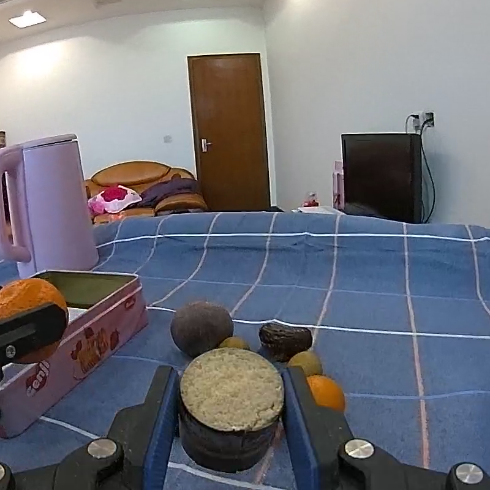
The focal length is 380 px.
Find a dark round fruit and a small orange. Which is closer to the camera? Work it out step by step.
Dark round fruit: pixel (199, 326), depth ≈ 28.5 cm
Small orange: pixel (29, 292), depth ≈ 16.4 cm
Comparison: 16.4 < 28.5
Closer: small orange
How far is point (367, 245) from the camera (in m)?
0.436
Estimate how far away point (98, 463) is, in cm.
6.8
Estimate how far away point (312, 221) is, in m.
0.485
